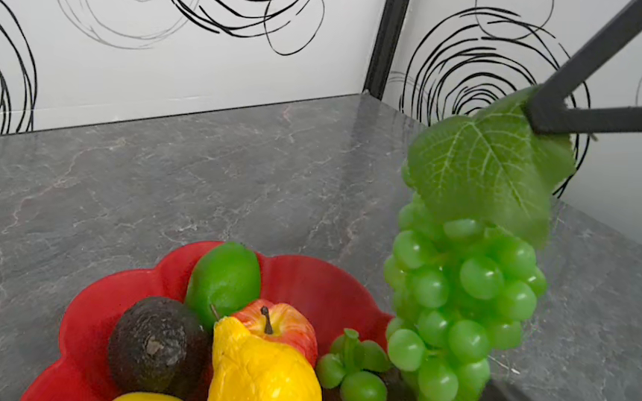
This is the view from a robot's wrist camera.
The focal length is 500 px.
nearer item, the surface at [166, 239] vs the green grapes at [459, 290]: The green grapes at [459, 290].
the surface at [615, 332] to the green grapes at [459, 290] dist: 0.330 meters.
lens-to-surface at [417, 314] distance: 0.266 meters.
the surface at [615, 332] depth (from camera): 0.519 meters.
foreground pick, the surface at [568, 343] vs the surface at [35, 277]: The surface at [35, 277].
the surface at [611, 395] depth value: 0.450 meters.
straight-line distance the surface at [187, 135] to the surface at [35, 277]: 0.294 meters.
